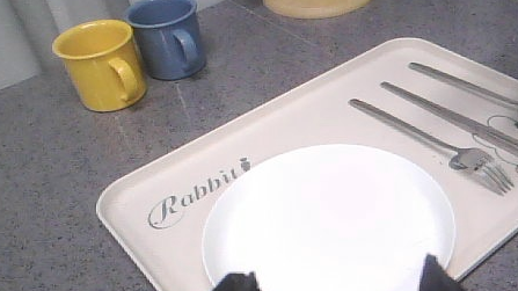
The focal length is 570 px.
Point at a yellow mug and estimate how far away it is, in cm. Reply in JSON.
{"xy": [97, 52], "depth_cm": 58.8}
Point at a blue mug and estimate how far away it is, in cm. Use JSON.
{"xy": [165, 23], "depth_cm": 57.2}
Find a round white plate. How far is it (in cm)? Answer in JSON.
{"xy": [334, 224], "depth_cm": 43.3}
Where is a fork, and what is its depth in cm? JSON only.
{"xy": [475, 162], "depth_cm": 47.9}
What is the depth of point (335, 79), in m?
0.589
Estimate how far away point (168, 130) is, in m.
0.551
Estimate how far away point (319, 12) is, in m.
0.703
